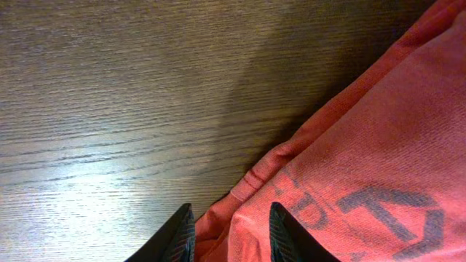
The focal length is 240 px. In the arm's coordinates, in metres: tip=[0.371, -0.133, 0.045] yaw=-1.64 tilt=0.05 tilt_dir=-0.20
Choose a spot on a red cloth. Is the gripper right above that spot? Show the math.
Red cloth: at (365, 175)
Where the gripper would land: (232, 151)
Offset right in the picture ≈ 0.063 m
Offset up in the picture ≈ 0.006 m (as if seen from straight overhead; perspective puts the point's pixel below the landing spot)
Picture right, in the arm's axes = (cos(yaw), sin(yaw)) = (cos(-1.64), sin(-1.64)) = (-0.069, -0.998)
Picture up, in the arm's axes = (-sin(yaw), cos(yaw)) = (0.998, -0.069)
Move = offset right · picture right + offset up · picture up = 0.063 · (-0.069, -0.998) + 0.006 · (0.998, -0.069) = (0.002, -0.063) m
New position = tip + move = (0.371, -0.133) + (0.002, -0.063) = (0.373, -0.196) m
Distance to move = √(0.002² + (-0.063)²) = 0.063 m
Lined up (within 0.02 m)? 0.063 ≥ 0.02, so no
